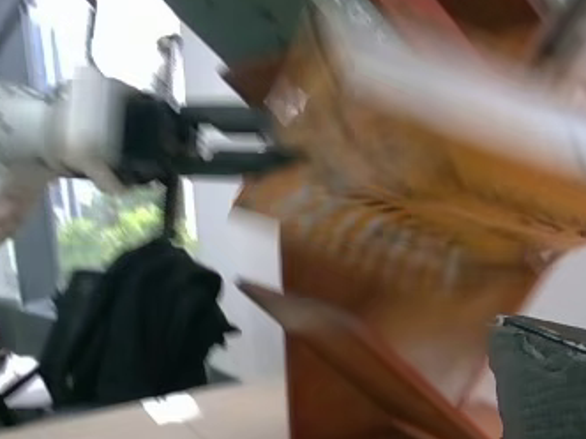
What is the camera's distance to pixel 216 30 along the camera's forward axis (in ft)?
1.508

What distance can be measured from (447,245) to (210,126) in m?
0.164

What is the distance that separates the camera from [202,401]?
73.6 centimetres

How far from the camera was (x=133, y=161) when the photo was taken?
378mm

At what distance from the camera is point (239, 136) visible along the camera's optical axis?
0.431 m

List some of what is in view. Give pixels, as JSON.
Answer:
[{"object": "wooden bookshelf", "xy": [398, 427]}]

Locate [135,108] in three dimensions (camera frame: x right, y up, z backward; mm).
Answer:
(-87, 62, -381)

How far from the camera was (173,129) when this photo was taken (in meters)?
0.398

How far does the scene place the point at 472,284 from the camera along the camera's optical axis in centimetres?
47.5

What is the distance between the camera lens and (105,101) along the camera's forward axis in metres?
0.373

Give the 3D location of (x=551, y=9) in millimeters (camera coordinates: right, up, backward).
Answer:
(160, 132, -480)

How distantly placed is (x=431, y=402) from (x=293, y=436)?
0.476ft

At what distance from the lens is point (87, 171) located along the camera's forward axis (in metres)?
0.375

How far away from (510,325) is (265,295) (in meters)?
0.370

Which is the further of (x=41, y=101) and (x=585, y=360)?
(x=41, y=101)

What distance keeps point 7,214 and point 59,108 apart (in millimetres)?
79
